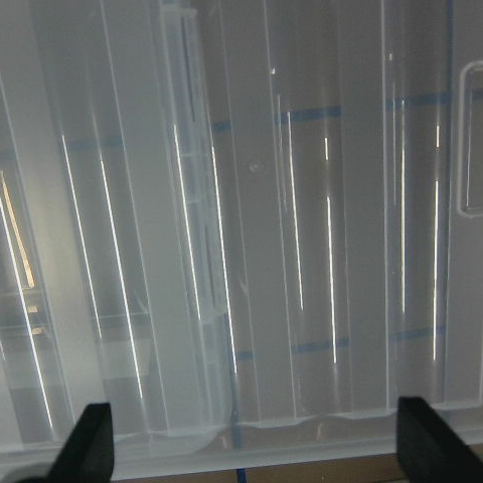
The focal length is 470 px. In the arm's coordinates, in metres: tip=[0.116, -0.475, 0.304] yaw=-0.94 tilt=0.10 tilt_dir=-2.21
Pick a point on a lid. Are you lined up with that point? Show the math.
Lid: pixel (240, 221)
Where the gripper would land: (230, 290)
Gap right in the picture ≈ 0.007 m
Gap up in the picture ≈ 0.045 m
Picture right, in the arm's axes = (cos(yaw), sin(yaw)) = (cos(-0.94), sin(-0.94)) = (0.590, -0.808)
Picture up, in the arm's axes = (-sin(yaw), cos(yaw)) = (0.808, 0.590)
Move = gap right * picture right + gap up * picture up = 0.007 * (0.590, -0.808) + 0.045 * (0.808, 0.590) = (0.040, 0.021) m
Goal = tip + move = (0.116, -0.475) + (0.040, 0.021) = (0.156, -0.454) m
Distance to move = sqrt(0.040^2 + 0.021^2) = 0.045 m
Lined up (within 0.02 m)? 0.045 >= 0.02, so no
